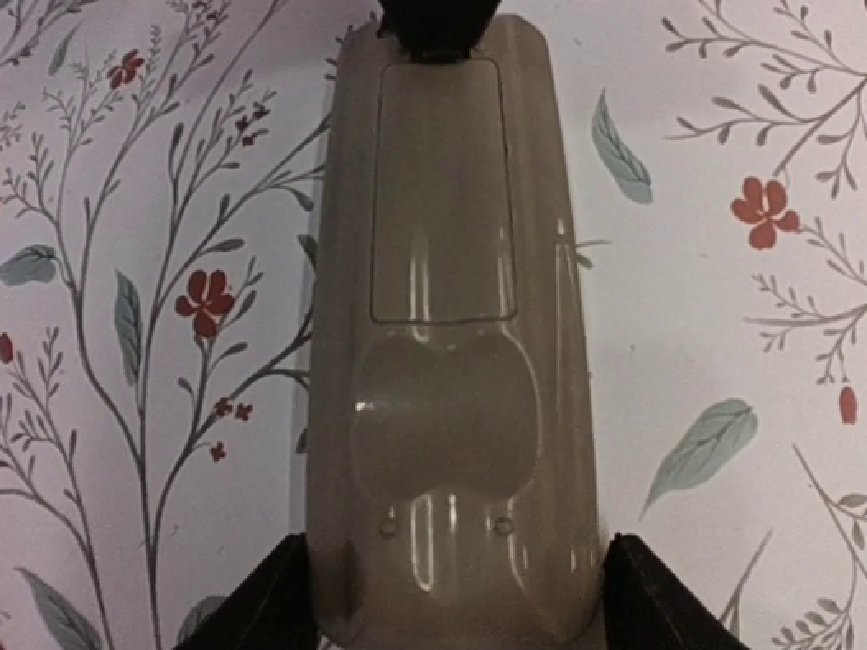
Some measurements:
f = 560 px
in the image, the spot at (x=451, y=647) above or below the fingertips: below
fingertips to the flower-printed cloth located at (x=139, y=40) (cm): 17.4
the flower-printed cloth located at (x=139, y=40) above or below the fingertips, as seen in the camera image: above
